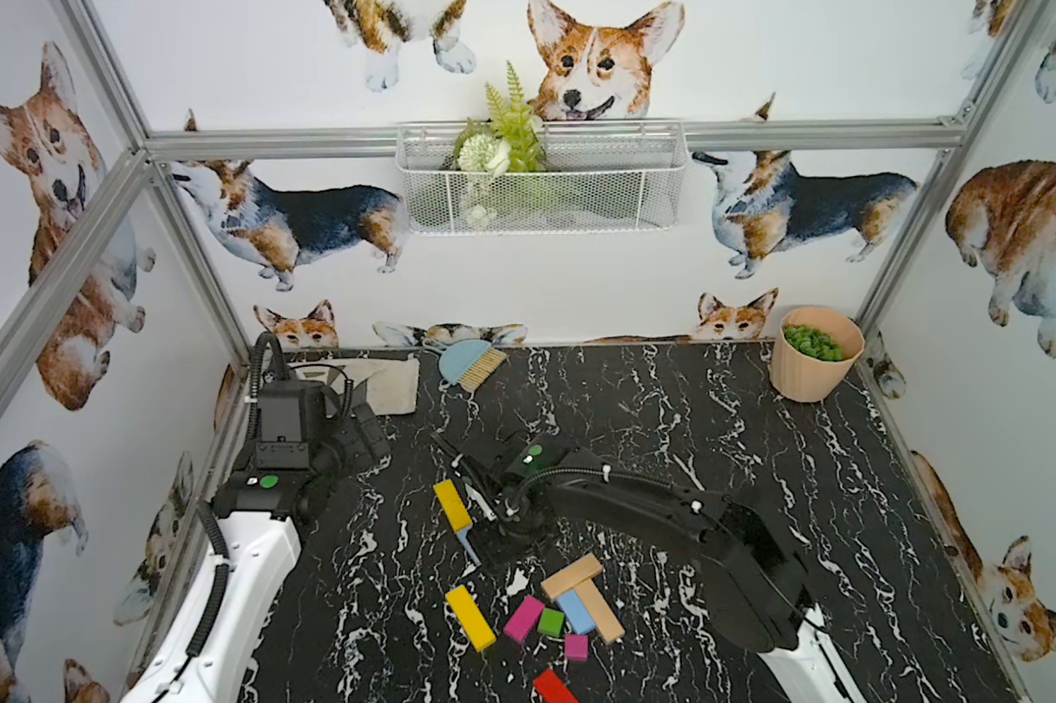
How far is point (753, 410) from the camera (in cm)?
115.1
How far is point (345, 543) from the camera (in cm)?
98.3
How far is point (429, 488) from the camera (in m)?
1.041
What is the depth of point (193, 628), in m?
0.462
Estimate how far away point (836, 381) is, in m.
1.106
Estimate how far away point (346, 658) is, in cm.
87.6
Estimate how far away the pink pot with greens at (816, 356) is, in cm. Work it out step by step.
Physical size ≈ 17.6 cm
Edges: (804, 405), (828, 307)
Size in pixels = √((828 − 804)² + (405 − 307)²) = 101 px
Focal length ≈ 650 px
Depth = focal length × physical size ÷ size in pixels = 650 × 17.6 ÷ 101 = 113.3 cm
